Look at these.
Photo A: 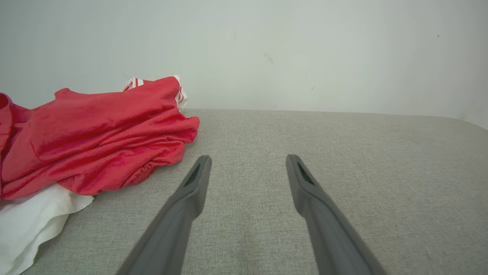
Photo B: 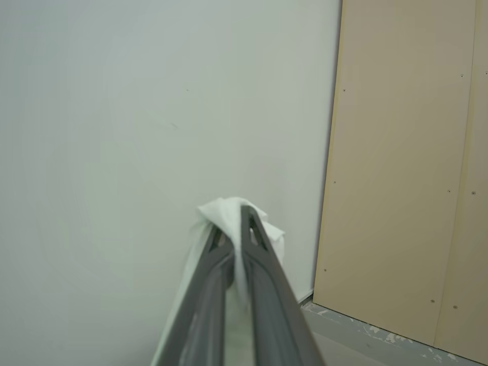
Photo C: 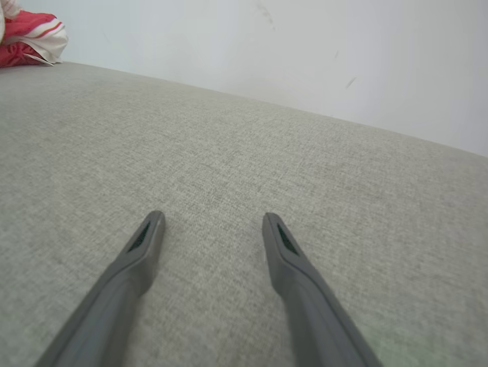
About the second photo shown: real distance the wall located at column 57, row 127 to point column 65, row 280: 0.297m
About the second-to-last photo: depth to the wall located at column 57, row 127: 0.436m
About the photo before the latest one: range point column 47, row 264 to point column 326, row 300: 1.393m
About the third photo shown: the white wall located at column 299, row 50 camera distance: 0.410m
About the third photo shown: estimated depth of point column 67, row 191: 0.107m
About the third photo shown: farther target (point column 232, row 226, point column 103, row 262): Point column 232, row 226
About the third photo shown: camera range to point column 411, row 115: 0.400m
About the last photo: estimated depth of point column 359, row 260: 0.099m
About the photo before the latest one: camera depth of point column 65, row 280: 0.472m
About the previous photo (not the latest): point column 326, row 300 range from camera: 1.443m
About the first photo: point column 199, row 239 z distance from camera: 0.160m
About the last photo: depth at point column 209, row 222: 0.104m
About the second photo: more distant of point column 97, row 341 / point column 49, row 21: Point column 97, row 341
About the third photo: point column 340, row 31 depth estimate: 0.375m
